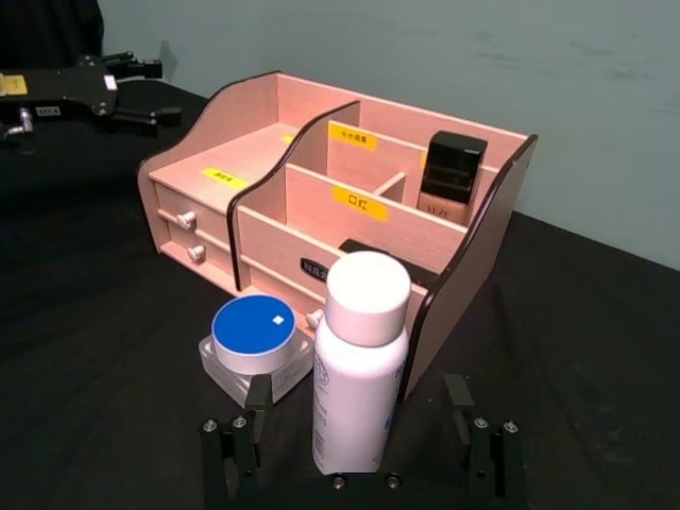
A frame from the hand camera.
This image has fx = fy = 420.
The image puts the facial cleanser seen at (360,372) at a depth of 17.4 cm.
The image puts the box seen at (319,202) at a depth of 34.1 cm.
The image puts the watermelon frost seen at (252,334) at a depth of 26.3 cm.
The image puts point (137,277) at a depth of 37.9 cm.
